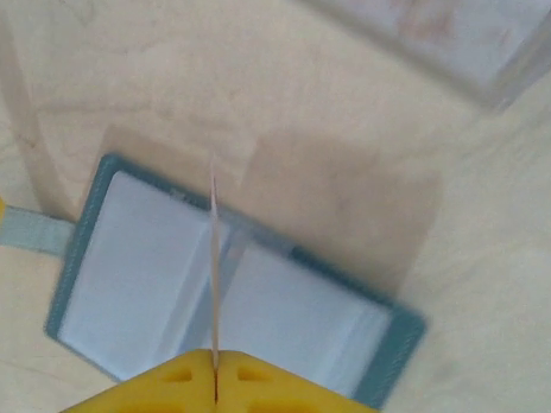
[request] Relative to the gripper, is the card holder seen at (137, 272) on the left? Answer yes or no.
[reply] yes
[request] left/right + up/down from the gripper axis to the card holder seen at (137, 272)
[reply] In the gripper's frame, pointing the fingers straight at the card holder seen at (137, 272) calls for a shift of 0.035 m left and 0.053 m down.
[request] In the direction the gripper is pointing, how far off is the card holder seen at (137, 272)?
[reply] For the fingertips to be even with the card holder seen at (137, 272), the arm must advance 0.112 m.
